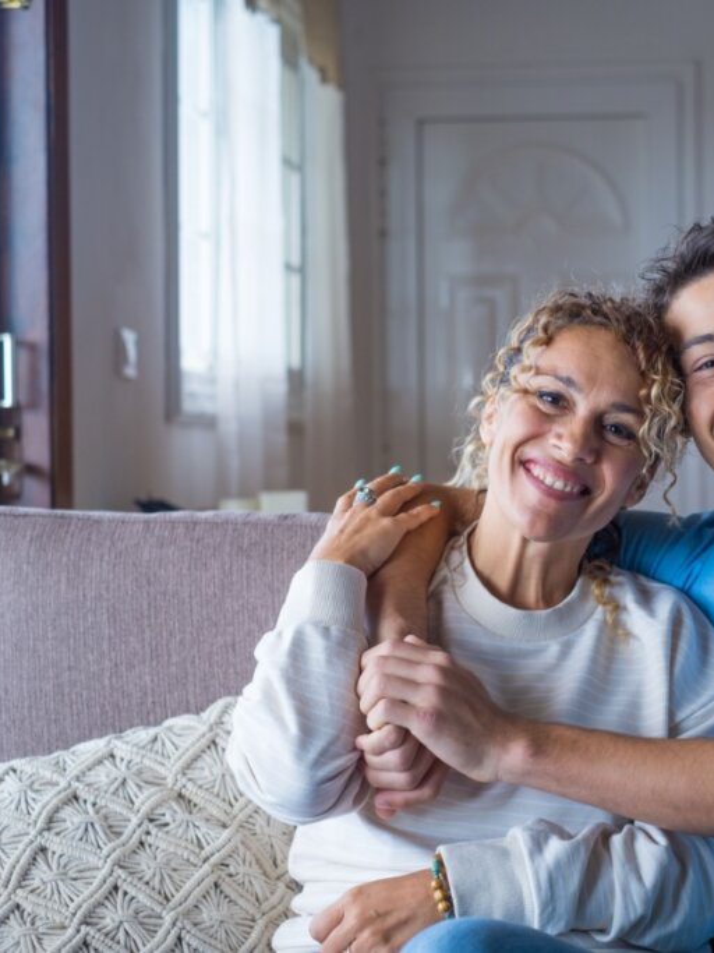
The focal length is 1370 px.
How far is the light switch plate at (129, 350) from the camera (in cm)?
309.8
